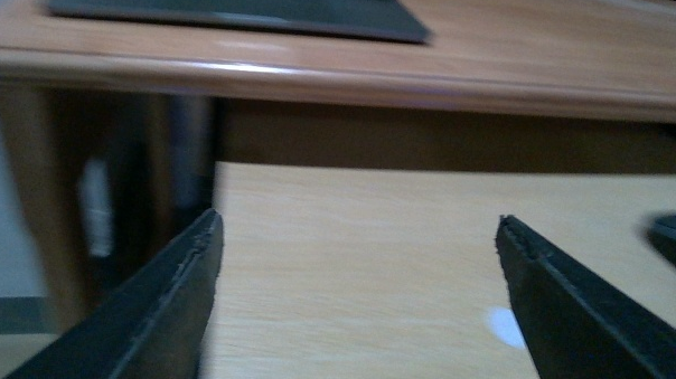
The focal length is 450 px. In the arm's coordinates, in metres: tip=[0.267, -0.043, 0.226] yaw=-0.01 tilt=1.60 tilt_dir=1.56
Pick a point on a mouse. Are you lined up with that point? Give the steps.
Mouse: at (665, 233)
Spot straight below the gripper: below the picture
Offset right in the picture ≈ 0.269 m
Offset up in the picture ≈ 0.175 m
Picture right, in the arm's axes = (cos(yaw), sin(yaw)) = (cos(-0.01), sin(-0.01)) = (1.000, -0.010)
Picture up, in the arm's axes = (-sin(yaw), cos(yaw)) = (0.010, 1.000)
Move = offset right * picture right + offset up * picture up = 0.269 * (1.000, -0.010) + 0.175 * (0.010, 1.000) = (0.271, 0.172) m
Goal = tip + move = (0.267, -0.043) + (0.271, 0.172) = (0.538, 0.129) m
Length of the move = sqrt(0.271^2 + 0.172^2) = 0.321 m
Lined up (within 0.02 m)? 0.321 >= 0.02, so no
